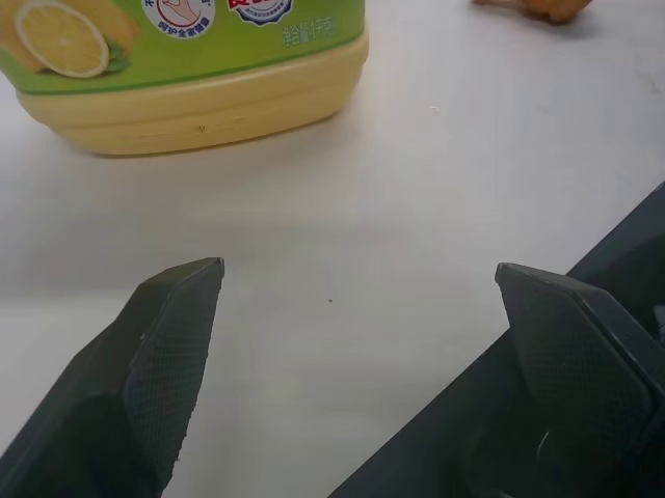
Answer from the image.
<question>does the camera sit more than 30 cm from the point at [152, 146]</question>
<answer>No.</answer>
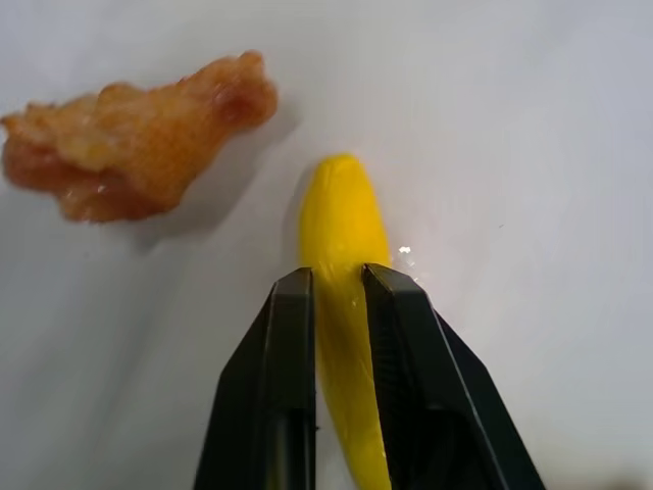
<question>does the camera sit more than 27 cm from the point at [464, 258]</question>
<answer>No.</answer>
